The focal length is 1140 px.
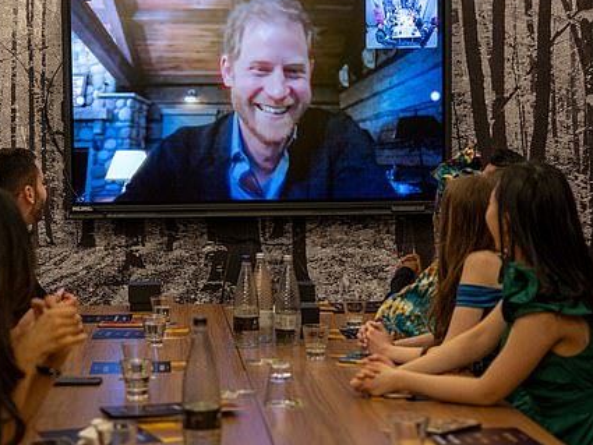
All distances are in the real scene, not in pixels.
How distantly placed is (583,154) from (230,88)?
1935 millimetres

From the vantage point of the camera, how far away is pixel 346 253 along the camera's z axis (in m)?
6.17

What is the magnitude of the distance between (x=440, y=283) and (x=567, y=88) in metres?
3.04

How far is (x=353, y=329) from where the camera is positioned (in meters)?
4.11

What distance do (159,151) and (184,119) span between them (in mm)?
212

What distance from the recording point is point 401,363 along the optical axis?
3455 mm

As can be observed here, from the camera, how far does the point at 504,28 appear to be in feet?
20.4

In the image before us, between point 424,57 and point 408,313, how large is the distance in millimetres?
2344

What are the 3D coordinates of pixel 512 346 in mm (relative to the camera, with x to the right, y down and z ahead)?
(513, 295, 2732)

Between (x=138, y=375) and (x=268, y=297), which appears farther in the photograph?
(x=268, y=297)

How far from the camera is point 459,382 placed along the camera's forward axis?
107 inches

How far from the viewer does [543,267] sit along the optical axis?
2805 millimetres

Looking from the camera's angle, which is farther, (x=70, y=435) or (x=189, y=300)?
(x=189, y=300)

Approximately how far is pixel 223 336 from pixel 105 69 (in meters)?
2.36

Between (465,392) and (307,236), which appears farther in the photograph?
(307,236)

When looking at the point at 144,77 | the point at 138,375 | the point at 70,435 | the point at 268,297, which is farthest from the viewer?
the point at 144,77

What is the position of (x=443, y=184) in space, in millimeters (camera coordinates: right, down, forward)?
(579, -149, 4559)

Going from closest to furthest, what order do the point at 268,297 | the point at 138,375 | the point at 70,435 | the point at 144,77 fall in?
1. the point at 70,435
2. the point at 138,375
3. the point at 268,297
4. the point at 144,77

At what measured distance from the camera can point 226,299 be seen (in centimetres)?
598

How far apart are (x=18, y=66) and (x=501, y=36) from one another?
8.43ft

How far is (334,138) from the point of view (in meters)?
6.01

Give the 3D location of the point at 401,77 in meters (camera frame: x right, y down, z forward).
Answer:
(0.55, -0.76, 6.03)

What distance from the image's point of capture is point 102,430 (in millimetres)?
2241
